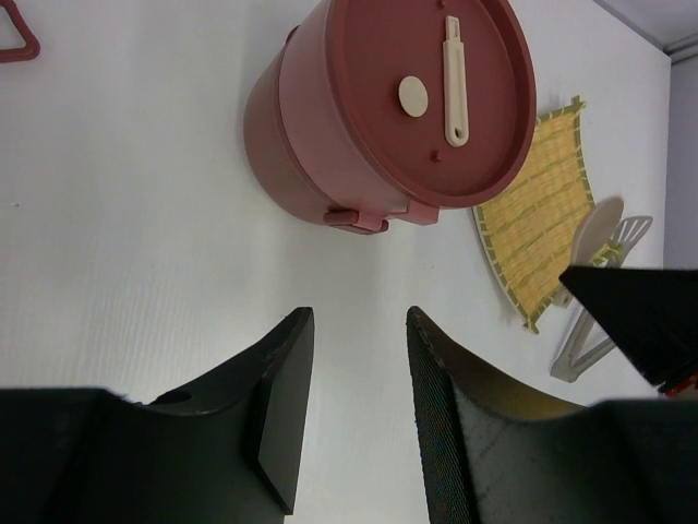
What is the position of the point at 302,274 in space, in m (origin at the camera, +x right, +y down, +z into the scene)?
(-0.044, 0.010, 0.364)

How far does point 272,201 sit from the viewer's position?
0.351m

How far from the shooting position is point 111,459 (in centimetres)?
3.8

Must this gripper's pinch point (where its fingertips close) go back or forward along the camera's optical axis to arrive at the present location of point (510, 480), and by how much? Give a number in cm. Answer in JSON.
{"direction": "back", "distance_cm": 9.5}

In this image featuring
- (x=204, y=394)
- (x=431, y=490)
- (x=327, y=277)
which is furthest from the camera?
(x=327, y=277)

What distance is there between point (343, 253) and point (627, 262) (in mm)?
486

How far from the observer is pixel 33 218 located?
270mm

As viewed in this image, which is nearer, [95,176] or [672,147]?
[95,176]

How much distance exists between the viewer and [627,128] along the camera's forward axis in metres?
0.634

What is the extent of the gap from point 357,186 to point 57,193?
0.658ft

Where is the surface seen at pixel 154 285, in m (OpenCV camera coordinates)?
(-0.144, 0.016, 0.305)

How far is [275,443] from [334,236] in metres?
0.299

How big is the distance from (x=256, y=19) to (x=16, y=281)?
10.30 inches

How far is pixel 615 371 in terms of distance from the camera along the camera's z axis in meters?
0.607

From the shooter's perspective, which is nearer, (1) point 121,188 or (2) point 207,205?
(1) point 121,188

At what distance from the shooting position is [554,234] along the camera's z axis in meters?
0.532

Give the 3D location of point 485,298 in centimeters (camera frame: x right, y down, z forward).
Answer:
(14.6, 4.0, 47.5)

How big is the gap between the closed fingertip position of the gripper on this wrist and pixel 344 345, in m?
0.241

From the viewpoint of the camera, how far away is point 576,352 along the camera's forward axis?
54.5 cm

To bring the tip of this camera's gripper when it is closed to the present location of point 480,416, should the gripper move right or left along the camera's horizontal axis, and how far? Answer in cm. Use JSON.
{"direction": "right", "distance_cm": 1.6}

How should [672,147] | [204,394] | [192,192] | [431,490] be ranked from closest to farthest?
[204,394]
[431,490]
[192,192]
[672,147]

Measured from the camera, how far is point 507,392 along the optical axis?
0.076 meters

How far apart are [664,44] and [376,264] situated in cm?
70.1

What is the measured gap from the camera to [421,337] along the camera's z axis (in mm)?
113

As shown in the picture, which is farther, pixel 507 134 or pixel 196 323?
pixel 196 323

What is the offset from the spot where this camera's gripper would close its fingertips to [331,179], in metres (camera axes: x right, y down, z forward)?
(-0.015, -0.067, 0.097)

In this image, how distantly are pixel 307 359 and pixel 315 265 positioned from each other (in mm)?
243
